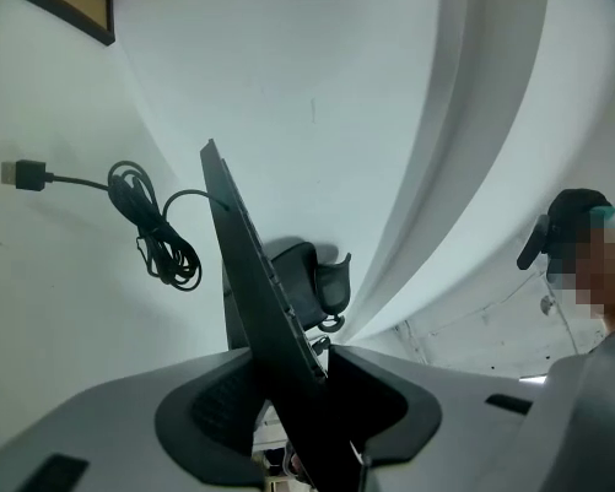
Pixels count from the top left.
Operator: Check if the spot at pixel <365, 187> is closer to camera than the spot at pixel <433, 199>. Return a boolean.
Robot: true
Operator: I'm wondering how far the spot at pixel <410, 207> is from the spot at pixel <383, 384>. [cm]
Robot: 76.2 cm
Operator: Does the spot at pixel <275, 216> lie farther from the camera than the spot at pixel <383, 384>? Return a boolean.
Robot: true
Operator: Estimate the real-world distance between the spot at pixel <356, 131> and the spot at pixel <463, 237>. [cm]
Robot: 68.5 cm
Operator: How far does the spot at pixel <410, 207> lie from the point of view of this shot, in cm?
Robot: 68.5 cm
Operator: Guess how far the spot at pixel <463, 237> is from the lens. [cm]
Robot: 68.8 cm
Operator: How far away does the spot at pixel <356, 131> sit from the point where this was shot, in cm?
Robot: 38.7 cm
